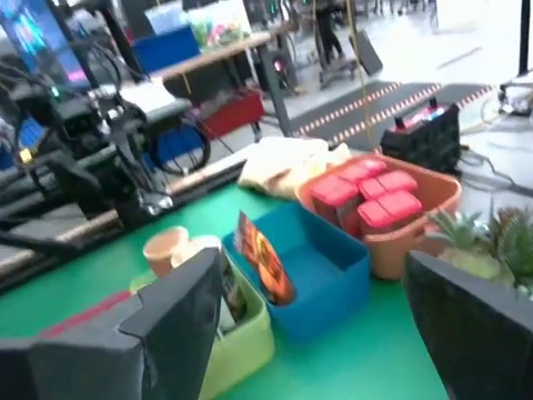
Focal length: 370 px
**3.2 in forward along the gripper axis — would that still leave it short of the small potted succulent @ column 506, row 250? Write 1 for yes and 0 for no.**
1

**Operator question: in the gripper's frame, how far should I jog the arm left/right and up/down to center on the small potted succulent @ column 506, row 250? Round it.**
18 cm right / 9 cm down

